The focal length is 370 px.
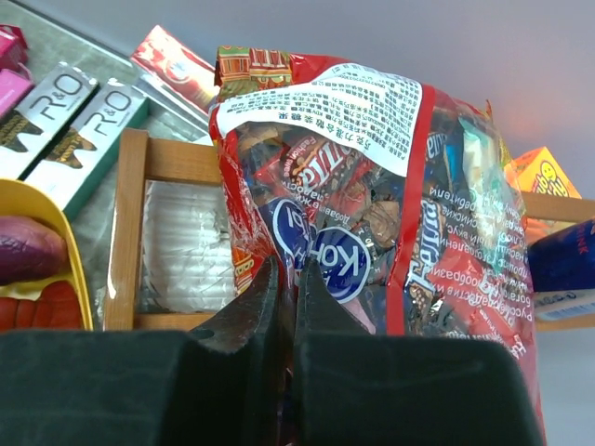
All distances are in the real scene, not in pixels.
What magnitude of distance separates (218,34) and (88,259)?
301 millimetres

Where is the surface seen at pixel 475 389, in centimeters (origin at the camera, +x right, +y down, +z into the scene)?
(1.4, 1.4, 3.0)

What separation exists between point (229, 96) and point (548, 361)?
65.1cm

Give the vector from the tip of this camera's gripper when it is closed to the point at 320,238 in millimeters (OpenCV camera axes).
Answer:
(12, -11, 1)

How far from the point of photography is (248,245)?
0.478ft

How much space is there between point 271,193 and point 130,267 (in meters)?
0.066

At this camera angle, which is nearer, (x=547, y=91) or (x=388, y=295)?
(x=388, y=295)

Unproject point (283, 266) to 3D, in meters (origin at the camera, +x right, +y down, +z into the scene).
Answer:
(-0.008, 0.016, 0.130)

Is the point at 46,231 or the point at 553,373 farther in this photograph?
the point at 553,373

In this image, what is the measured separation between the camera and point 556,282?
21.7cm

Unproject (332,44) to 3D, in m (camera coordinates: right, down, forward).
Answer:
(0.030, -0.194, 0.399)

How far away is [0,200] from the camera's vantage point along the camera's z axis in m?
0.314

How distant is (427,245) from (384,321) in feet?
0.134

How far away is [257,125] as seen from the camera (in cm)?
15.3

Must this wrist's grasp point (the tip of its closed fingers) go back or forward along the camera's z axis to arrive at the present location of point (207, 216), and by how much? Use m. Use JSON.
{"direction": "forward", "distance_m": 0.054}

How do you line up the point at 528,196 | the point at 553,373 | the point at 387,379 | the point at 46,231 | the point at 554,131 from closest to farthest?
1. the point at 387,379
2. the point at 528,196
3. the point at 46,231
4. the point at 554,131
5. the point at 553,373

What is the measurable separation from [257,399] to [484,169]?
0.179 m

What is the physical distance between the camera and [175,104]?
0.454 metres

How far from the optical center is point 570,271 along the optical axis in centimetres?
20.9

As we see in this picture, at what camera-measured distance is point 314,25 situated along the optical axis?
0.384 meters

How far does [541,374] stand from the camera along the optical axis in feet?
1.897

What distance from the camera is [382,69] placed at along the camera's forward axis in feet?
1.346

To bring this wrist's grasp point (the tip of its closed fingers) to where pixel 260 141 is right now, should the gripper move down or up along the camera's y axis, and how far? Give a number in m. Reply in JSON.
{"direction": "up", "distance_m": 0.051}

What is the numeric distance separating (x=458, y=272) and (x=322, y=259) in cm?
6.8

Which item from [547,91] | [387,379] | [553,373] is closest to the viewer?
[387,379]

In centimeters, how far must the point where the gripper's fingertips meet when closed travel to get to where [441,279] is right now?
6.9

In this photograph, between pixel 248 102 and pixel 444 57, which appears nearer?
pixel 248 102
